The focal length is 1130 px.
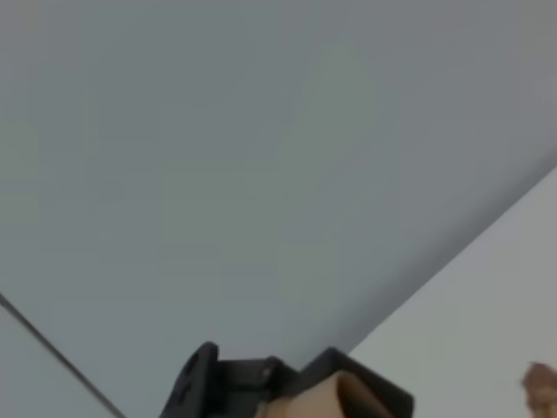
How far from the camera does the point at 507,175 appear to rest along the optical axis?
75.6 centimetres

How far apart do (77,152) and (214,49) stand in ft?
0.34

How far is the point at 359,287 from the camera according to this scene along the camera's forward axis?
2.468 feet

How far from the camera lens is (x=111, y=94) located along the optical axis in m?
0.68

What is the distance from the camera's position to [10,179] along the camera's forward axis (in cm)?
67.2

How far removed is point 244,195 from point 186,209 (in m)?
0.04

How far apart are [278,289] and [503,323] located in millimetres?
151

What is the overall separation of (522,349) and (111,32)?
29.3 cm

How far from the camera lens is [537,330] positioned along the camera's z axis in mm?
632

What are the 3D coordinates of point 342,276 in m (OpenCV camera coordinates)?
(0.041, 0.044, 0.747)

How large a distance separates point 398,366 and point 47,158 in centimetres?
24.4

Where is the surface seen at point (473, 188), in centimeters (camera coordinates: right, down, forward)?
(12.5, -1.3, 75.3)

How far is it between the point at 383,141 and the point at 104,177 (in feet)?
0.59

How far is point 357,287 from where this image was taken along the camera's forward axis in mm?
752

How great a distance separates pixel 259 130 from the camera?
27.83 inches

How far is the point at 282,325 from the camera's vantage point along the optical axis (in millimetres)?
746

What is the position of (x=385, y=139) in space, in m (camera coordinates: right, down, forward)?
(0.067, -0.044, 0.730)

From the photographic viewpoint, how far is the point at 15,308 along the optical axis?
0.70 meters
